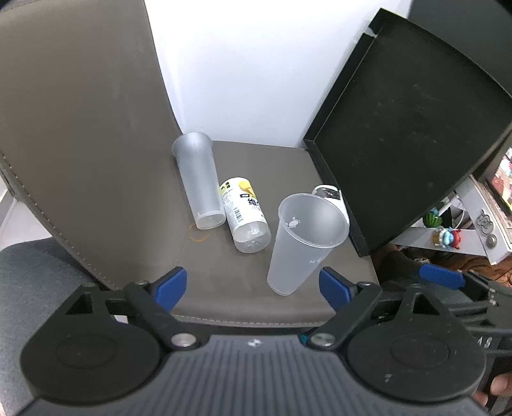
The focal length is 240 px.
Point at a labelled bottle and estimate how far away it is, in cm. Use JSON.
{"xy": [245, 214], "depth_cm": 37.5}
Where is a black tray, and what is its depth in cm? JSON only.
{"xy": [410, 144], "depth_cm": 33.6}
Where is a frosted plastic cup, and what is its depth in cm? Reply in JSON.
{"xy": [304, 243], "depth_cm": 24.2}
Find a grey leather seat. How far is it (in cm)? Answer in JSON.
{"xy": [224, 288], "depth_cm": 35.1}
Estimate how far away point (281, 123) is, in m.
0.576
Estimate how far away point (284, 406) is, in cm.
3.7
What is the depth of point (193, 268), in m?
0.361
